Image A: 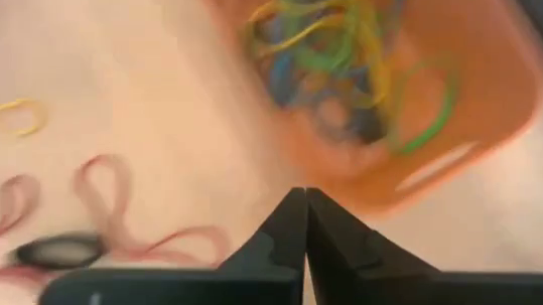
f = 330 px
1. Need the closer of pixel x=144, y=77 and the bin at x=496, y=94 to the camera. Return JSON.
{"answer": "bin at x=496, y=94"}
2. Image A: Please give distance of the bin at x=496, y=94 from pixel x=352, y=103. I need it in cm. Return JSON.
{"answer_cm": 8.7}
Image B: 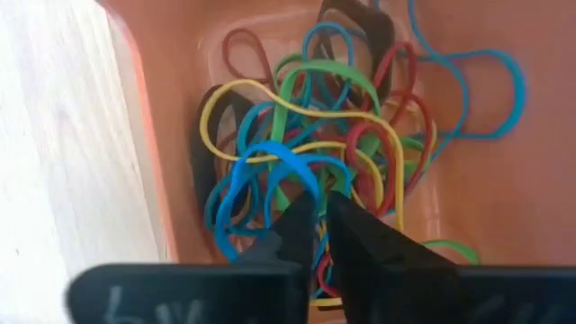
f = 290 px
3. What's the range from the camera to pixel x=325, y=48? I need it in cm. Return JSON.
{"answer_cm": 13.9}
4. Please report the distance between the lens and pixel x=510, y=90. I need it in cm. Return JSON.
{"answer_cm": 10.9}
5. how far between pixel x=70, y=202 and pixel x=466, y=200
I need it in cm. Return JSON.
{"answer_cm": 19.6}
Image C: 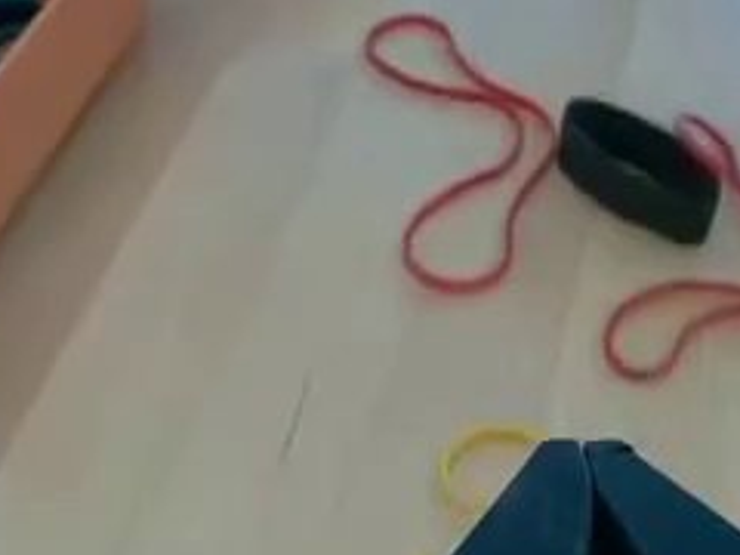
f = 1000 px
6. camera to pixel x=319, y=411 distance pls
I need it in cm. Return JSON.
{"answer_cm": 27.1}
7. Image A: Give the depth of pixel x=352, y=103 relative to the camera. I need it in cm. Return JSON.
{"answer_cm": 23.5}
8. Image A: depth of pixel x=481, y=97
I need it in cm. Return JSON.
{"answer_cm": 21.0}
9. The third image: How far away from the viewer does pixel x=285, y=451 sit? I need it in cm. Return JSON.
{"answer_cm": 26.5}
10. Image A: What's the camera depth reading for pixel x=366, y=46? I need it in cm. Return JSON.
{"answer_cm": 22.7}
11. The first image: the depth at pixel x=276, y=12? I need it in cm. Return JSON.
{"answer_cm": 22.5}
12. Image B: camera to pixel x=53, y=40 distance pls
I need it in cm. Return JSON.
{"answer_cm": 14.3}
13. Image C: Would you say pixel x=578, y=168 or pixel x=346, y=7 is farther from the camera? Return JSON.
{"answer": "pixel x=346, y=7"}
